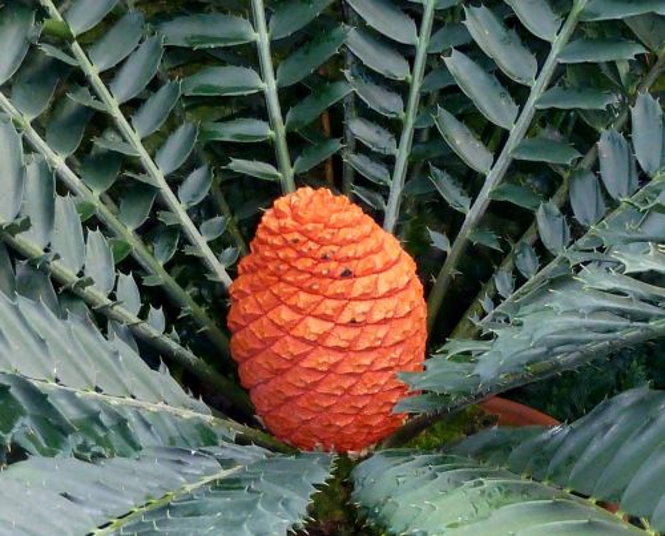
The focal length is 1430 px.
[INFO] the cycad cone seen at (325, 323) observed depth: 1.9 m
